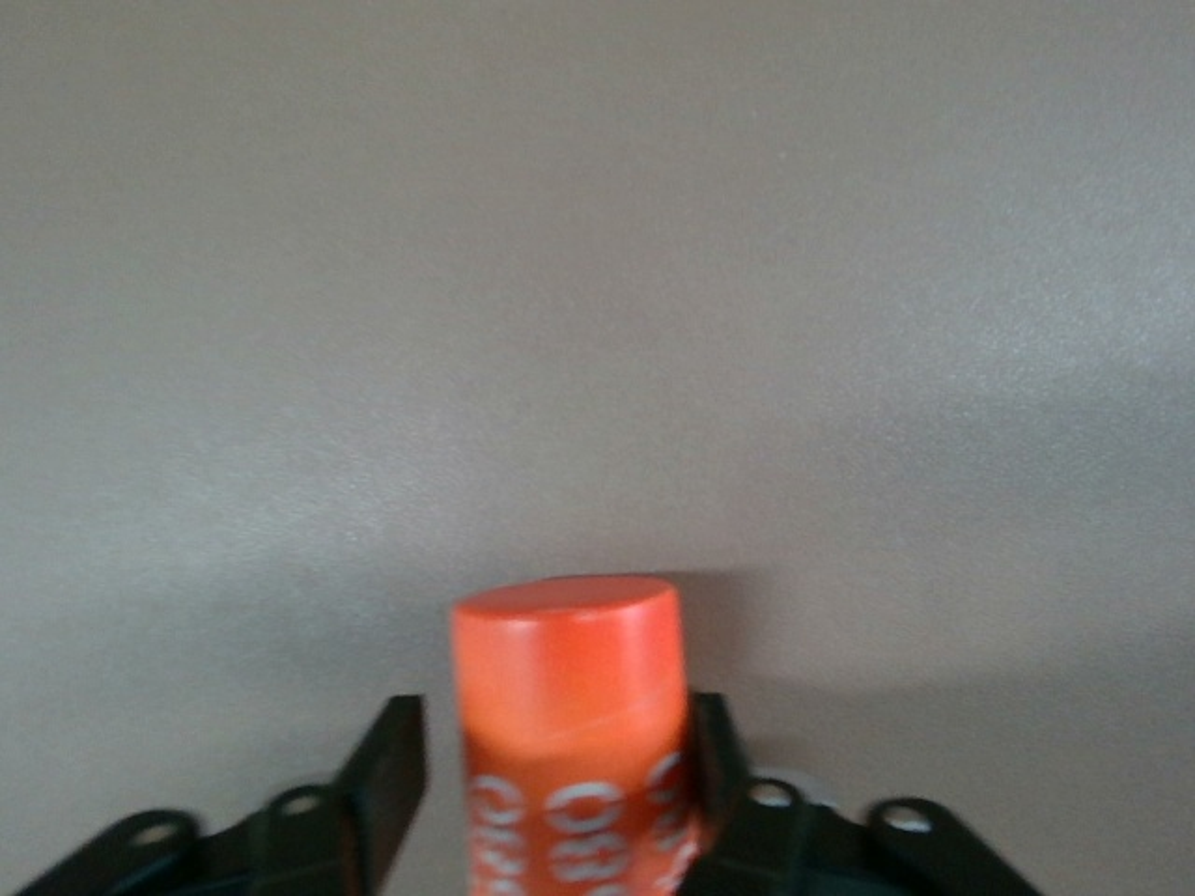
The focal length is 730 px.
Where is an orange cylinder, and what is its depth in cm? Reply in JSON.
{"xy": [570, 663], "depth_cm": 12.7}
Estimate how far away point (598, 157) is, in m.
0.173
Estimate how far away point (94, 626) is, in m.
0.194
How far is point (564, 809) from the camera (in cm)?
12.6
